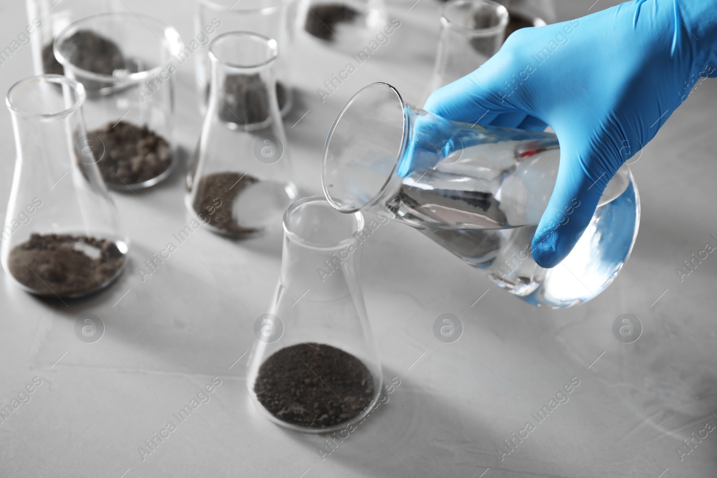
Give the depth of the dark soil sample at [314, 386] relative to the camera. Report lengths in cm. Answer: 47.3 cm
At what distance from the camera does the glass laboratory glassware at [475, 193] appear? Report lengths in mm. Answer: 434 mm
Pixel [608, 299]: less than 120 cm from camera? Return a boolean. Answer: True
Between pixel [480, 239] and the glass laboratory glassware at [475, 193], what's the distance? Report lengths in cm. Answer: 2.6 cm
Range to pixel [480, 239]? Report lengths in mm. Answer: 451 mm
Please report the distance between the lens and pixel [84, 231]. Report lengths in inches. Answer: 21.0 in
